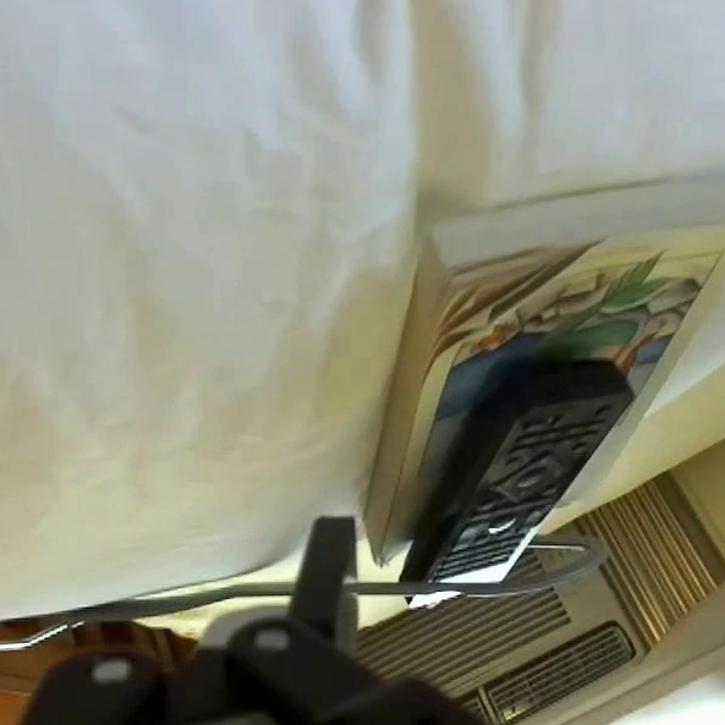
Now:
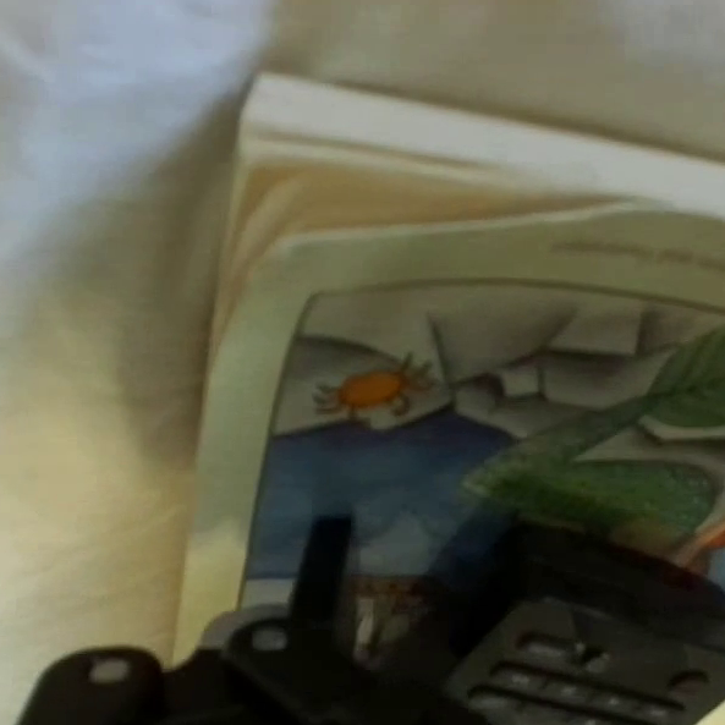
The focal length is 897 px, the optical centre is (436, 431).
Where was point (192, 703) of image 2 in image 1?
on the gripper
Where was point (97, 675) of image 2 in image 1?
on the gripper
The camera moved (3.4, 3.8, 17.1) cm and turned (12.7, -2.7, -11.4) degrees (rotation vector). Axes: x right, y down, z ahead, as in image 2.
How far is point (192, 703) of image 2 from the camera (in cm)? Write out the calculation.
In image 1: it moves with the camera, so can't triangulate
Estimated depth ~ 11.0 cm
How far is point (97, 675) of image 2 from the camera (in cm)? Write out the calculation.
In image 1: it moves with the camera, so can't triangulate
Estimated depth ~ 10.4 cm
